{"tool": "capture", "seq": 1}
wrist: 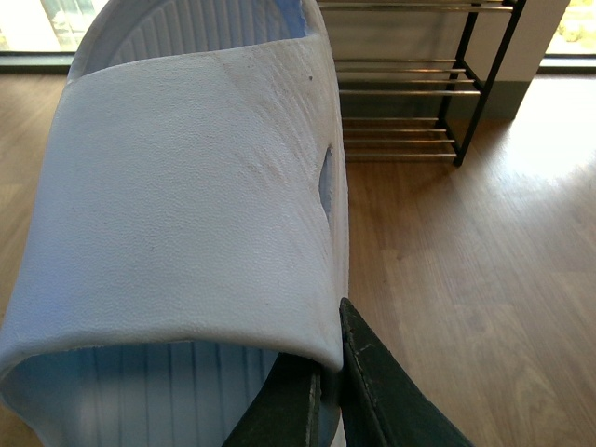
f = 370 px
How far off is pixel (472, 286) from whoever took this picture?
Looking through the camera, pixel (472, 286) is about 65 cm away.

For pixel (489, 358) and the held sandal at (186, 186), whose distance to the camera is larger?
Checking pixel (489, 358) against the held sandal at (186, 186), the farther from the camera turns out to be pixel (489, 358).

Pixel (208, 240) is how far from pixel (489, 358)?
From pixel (489, 358) to pixel (208, 240) it is 61 cm.

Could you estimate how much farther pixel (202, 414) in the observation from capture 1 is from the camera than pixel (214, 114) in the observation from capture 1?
The range offset of pixel (202, 414) in the observation from capture 1 beyond pixel (214, 114) in the observation from capture 1 is 4 cm.

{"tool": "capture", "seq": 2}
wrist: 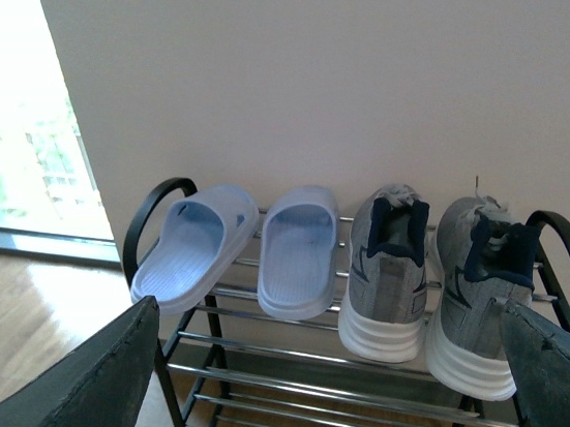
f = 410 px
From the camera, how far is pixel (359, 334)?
Pixel (359, 334) has a depth from the camera of 37 cm.

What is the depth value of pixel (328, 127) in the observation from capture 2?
Pixel (328, 127) in the observation from capture 2 is at a depth of 57 cm.

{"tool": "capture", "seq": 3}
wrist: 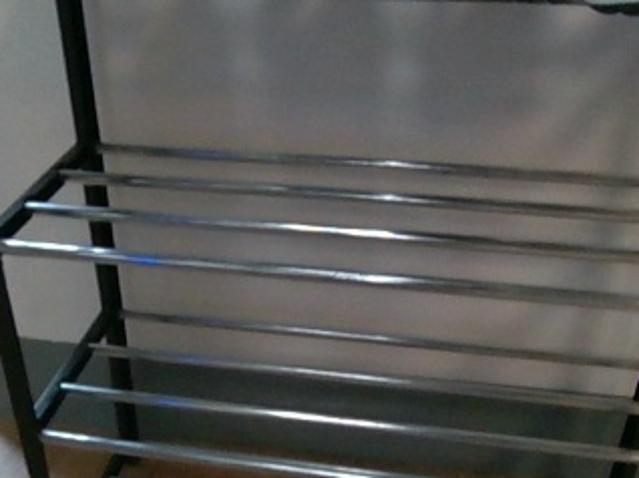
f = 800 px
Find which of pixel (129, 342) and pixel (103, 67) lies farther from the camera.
When pixel (129, 342) and pixel (103, 67) are compared by camera distance, the farther is pixel (129, 342).

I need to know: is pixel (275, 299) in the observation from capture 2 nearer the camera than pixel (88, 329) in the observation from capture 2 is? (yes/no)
Yes.

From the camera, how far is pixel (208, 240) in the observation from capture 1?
Pixel (208, 240) in the observation from capture 1 is at a depth of 7 cm.

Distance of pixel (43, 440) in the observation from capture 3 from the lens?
The estimated depth of pixel (43, 440) in the observation from capture 3 from the camera is 61 cm.

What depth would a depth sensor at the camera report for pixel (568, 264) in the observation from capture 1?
Measured from the camera, pixel (568, 264) in the observation from capture 1 is 68 cm away.

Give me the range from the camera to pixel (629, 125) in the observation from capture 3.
The estimated depth of pixel (629, 125) in the observation from capture 3 from the camera is 65 cm.

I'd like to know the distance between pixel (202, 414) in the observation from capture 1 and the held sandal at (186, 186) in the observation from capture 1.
Pixel (202, 414) in the observation from capture 1 and the held sandal at (186, 186) in the observation from capture 1 are 8 cm apart.

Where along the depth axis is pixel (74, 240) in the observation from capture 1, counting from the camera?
Pixel (74, 240) in the observation from capture 1 has a depth from the camera of 7 cm.

